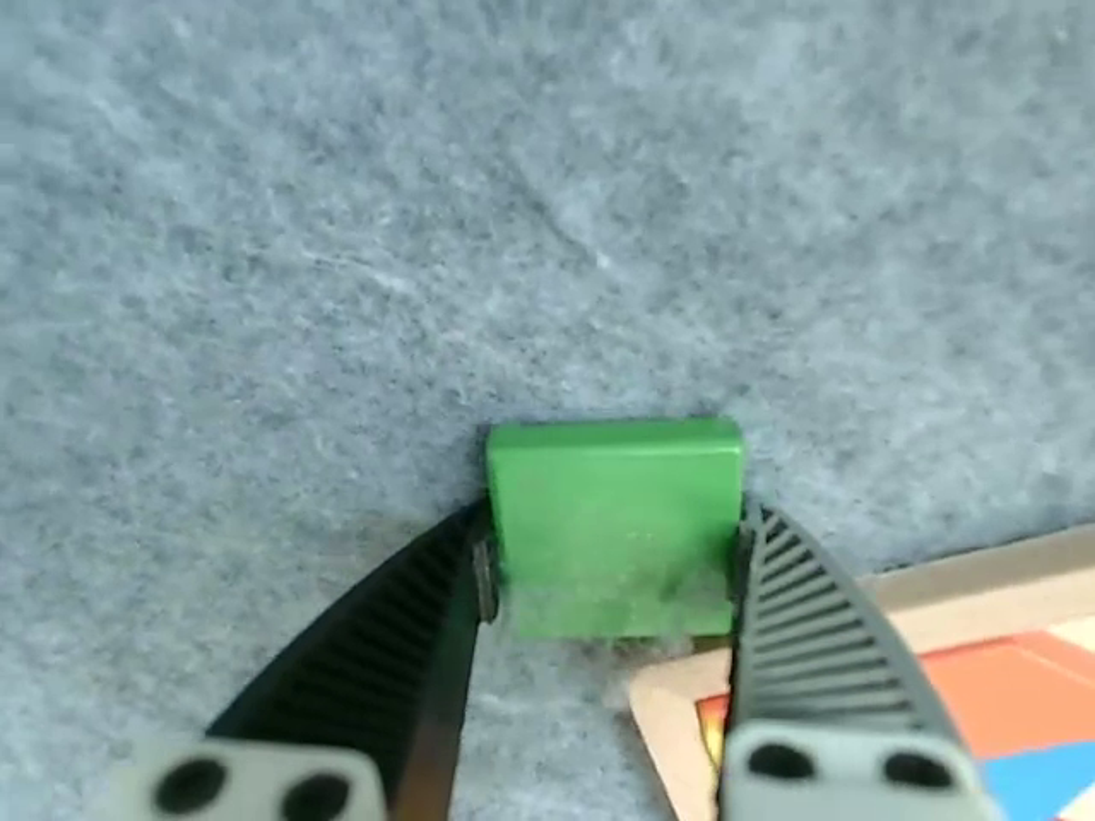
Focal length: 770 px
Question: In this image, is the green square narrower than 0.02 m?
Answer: No

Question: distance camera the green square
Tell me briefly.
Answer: 0.12 m, roughly.

